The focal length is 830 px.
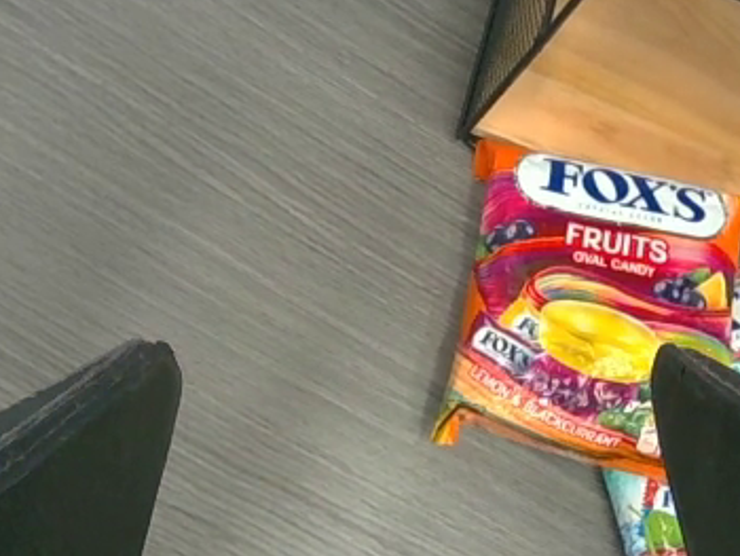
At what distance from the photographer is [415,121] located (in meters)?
0.39

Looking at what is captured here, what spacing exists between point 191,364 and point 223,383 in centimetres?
1.5

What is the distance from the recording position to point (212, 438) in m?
0.34

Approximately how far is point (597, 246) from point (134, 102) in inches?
8.21

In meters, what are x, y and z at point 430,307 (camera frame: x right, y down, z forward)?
(0.028, 0.013, 0.373)

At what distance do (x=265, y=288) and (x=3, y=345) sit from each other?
10.3 cm

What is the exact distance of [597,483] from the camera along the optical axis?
372mm

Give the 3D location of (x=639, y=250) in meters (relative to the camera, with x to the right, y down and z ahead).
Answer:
(0.116, -0.012, 0.350)

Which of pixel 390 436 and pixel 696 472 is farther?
pixel 390 436

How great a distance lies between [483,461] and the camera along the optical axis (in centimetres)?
36.2

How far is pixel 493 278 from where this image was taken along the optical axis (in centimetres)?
35.1

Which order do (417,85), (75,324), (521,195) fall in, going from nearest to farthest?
(75,324)
(521,195)
(417,85)

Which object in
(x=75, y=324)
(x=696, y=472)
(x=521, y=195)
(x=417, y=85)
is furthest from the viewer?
(x=417, y=85)

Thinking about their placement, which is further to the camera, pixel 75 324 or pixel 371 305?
pixel 371 305

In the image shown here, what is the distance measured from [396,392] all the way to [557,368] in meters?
0.07

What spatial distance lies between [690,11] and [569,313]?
0.21 meters

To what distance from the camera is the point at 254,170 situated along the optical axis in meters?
0.37

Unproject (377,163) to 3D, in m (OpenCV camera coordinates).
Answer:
(0.004, -0.053, 0.384)

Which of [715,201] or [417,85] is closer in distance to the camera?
[715,201]

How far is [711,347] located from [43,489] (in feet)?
0.98

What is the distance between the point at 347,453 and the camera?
0.35m

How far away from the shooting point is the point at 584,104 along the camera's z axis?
0.40 metres

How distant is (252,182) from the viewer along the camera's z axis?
368mm
